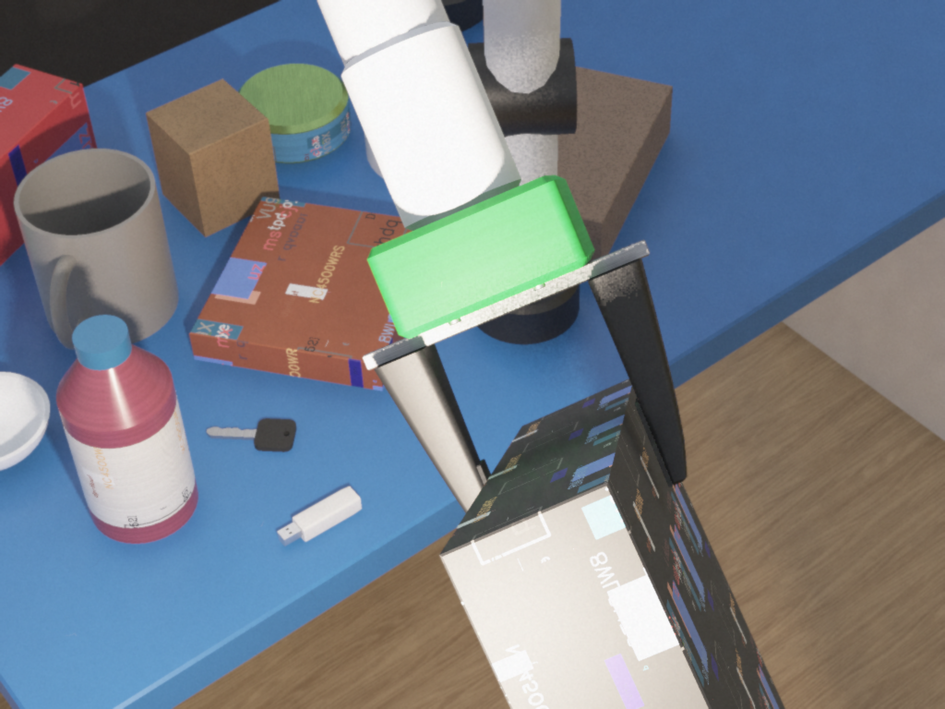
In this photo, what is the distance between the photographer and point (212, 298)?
3.581ft

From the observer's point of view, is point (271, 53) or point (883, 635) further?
point (883, 635)

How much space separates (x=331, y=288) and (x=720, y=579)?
1.425ft

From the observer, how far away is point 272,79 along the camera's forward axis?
1244mm

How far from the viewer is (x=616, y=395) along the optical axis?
2.370ft

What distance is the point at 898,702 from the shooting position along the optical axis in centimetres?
179.2

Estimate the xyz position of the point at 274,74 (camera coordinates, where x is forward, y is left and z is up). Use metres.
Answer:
(1.249, 0.149, 0.211)

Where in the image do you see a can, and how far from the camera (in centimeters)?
(301, 110), 121.7 centimeters

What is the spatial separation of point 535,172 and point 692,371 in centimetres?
18.7

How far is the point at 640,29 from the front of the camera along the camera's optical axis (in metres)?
1.337

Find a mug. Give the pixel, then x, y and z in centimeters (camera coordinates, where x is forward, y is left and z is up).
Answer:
(102, 260), at (104.5, 23.2, 5.9)

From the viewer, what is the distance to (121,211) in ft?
3.691

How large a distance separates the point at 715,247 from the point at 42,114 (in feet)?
1.561

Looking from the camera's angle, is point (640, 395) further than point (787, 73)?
No

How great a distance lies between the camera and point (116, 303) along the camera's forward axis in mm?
1072

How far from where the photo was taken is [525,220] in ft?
1.975

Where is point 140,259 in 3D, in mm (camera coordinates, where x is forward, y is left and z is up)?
(1062, 212, 60)

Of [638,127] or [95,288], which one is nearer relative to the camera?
[95,288]

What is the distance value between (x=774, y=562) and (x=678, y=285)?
88.2 centimetres
